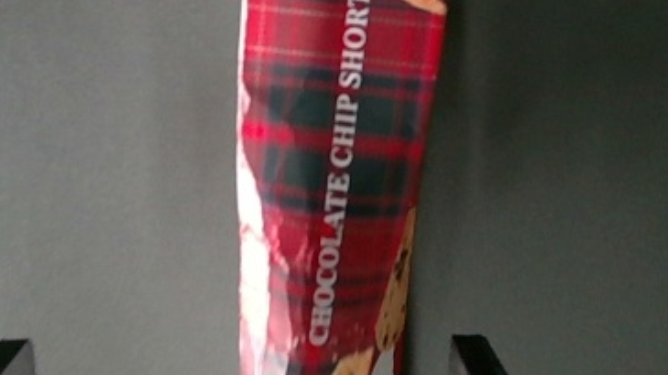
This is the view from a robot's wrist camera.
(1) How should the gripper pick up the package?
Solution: Close gently on its two long sides so the packaging and the contents aren't crushed.
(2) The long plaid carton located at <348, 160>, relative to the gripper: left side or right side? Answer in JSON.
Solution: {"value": "right"}
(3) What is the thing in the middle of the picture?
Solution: A package of chocolate chip shortbread
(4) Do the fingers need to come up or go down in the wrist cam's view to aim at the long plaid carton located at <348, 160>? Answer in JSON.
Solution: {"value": "up"}
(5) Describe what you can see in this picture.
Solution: A long, narrow red and dark plaid package with white lettering lies on a plain grey surface. Pictures of chocolate chip biscuits are printed along its edges, and its top and bottom run out of view. Dark gripper tips show at the lower left and lower right.
